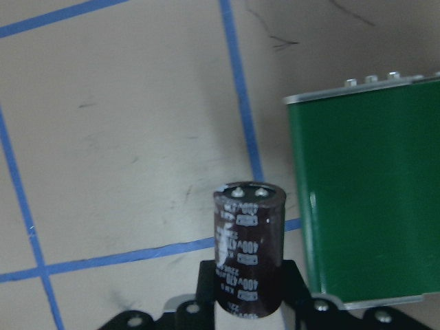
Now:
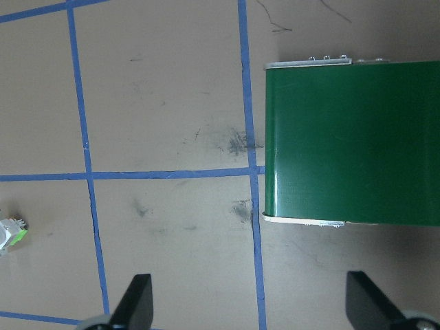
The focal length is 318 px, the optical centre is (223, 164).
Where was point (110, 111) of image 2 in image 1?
[59, 178]
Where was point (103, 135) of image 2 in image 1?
[54, 213]
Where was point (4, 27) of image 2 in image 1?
out of view
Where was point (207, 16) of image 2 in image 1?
[180, 36]
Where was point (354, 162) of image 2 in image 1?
[433, 217]
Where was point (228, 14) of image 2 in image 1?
[209, 30]
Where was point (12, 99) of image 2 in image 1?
out of view
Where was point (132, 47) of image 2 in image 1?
[78, 88]
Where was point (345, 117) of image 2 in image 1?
[413, 157]
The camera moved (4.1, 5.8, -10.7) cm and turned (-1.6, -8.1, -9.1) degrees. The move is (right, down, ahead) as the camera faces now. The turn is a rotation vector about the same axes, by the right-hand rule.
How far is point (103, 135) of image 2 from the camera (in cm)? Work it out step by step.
Match in image 1: (54, 213)
Lens distortion: small
Without the rotation = (54, 213) rotated by (1.6, 8.1, 9.1) degrees = (104, 179)
Parallax in y = 179 - 135 = 44 px
Pixels from centre = 179 - 164 = 15 px
Depth = (focal length * move down - pixels from centre * move ahead) / parallax = (318 * 5.8 - 15 * (-10.7)) / 44 = (1844.4 - (-160.5)) / 44 = 2004.9 / 44 = 45.6 cm
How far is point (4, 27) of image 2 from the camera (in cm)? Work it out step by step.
Match in image 1: out of view, so can't triangulate
Depth ≈ 47.4 cm
